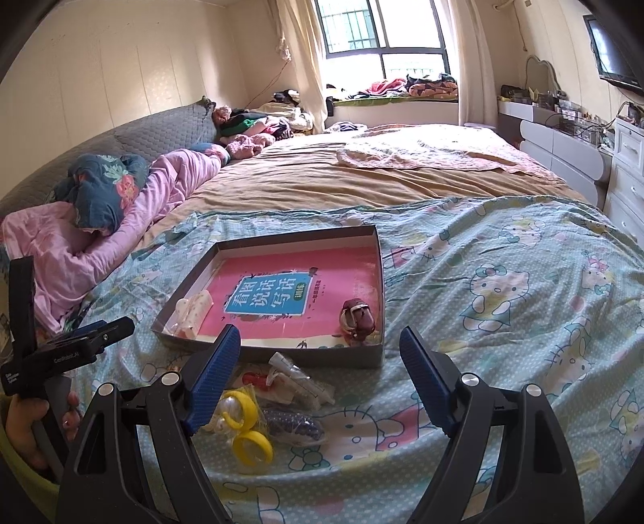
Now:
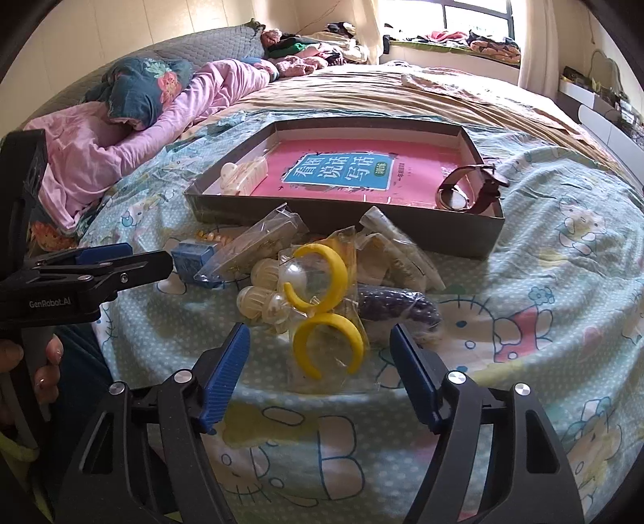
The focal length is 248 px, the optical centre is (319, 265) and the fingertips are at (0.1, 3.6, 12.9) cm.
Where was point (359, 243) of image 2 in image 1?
[269, 379]
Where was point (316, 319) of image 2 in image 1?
[241, 436]
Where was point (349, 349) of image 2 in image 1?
[263, 453]
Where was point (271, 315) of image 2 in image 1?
[220, 430]
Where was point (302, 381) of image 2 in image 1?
[244, 467]
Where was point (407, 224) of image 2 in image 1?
[306, 357]
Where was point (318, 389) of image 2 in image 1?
[254, 472]
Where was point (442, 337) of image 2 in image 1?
[328, 440]
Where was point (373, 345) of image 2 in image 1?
[287, 444]
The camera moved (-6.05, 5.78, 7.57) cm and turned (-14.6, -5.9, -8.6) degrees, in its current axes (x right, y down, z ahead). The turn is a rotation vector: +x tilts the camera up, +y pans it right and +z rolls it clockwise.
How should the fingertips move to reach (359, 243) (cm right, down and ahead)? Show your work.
Match in image 1: (269, 379)
Lens distortion: too large to triangulate
Depth: about 15.8 cm
Right of the camera = (x - centre x) * depth / focal length = (359 - 319) * 15.8 / 248 = 2.5 cm
Down from the camera = (y - centre y) * depth / focal length = (243 - 265) * 15.8 / 248 = -1.4 cm
From the fingertips = (right, down, depth) - fingertips = (2.5, -1.4, 15.8) - (0.1, 3.6, 12.9) = (2.4, -5.0, 2.9) cm
Between the fingers? no
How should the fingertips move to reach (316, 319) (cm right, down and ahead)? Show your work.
Match in image 1: (241, 436)
Lens distortion: too large to triangulate
Depth: about 11.9 cm
Right of the camera = (x - centre x) * depth / focal length = (316 - 319) * 11.9 / 248 = -0.1 cm
Down from the camera = (y - centre y) * depth / focal length = (319 - 265) * 11.9 / 248 = 2.6 cm
From the fingertips = (right, down, depth) - fingertips = (-0.1, 2.6, 11.9) - (0.1, 3.6, 12.9) = (-0.2, -1.0, -1.0) cm
Between the fingers? maybe
